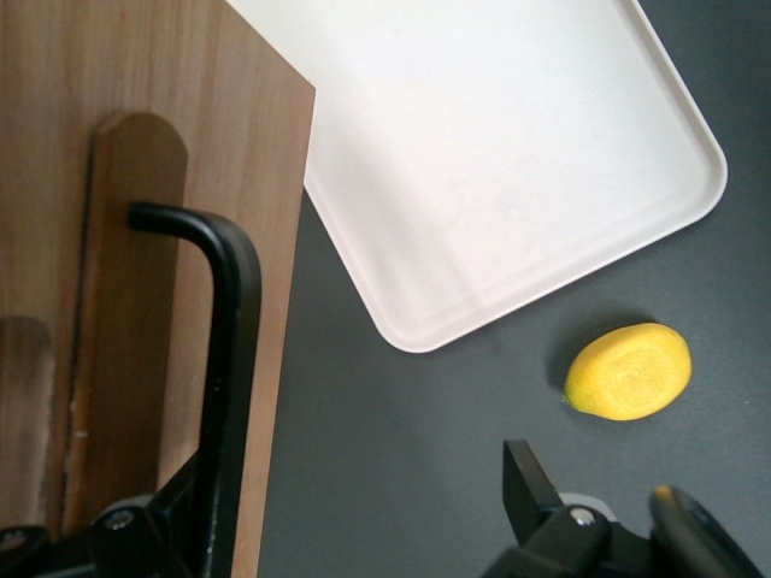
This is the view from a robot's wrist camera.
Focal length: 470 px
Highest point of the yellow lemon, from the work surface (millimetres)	41
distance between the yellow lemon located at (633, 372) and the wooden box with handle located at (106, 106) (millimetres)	313
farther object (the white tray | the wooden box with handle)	white tray
